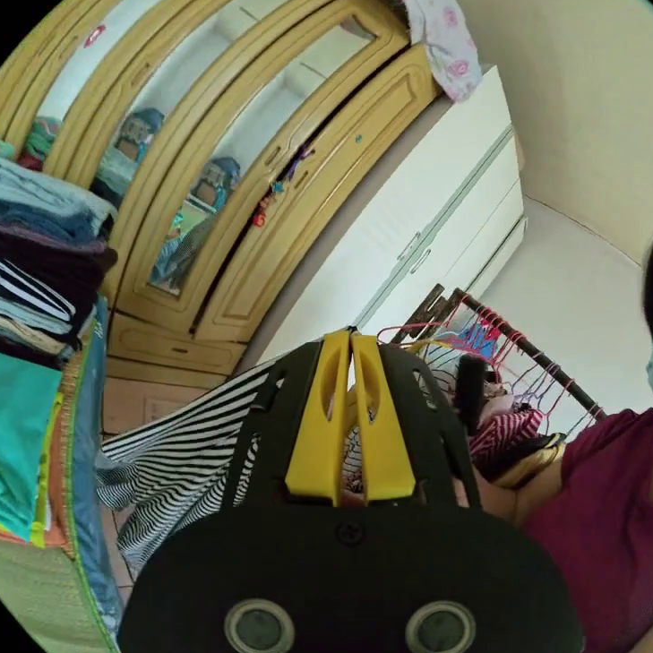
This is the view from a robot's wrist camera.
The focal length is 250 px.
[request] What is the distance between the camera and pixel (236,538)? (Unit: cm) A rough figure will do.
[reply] 4 centimetres
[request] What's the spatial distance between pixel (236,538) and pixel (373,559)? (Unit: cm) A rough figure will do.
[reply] 3 centimetres
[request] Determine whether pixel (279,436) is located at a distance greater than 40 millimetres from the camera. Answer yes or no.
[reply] yes
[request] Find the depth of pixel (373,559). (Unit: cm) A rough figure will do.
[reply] 4 centimetres
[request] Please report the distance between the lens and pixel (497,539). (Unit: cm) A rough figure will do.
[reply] 4 centimetres
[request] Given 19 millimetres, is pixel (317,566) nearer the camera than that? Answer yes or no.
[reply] no
